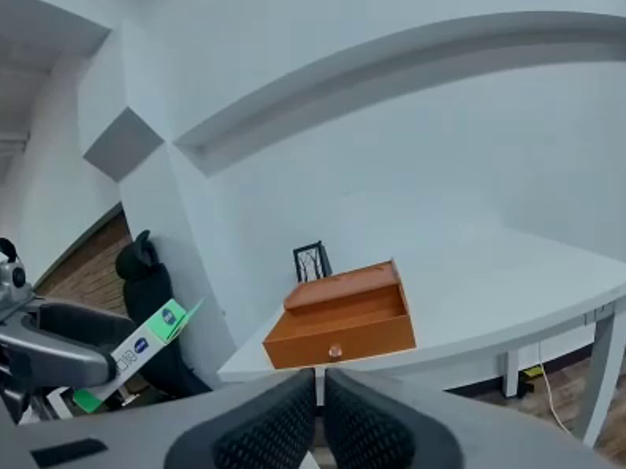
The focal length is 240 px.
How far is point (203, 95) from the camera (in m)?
0.810
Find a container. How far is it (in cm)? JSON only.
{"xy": [344, 314], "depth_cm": 48.8}
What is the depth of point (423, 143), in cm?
80.8
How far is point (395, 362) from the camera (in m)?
0.332
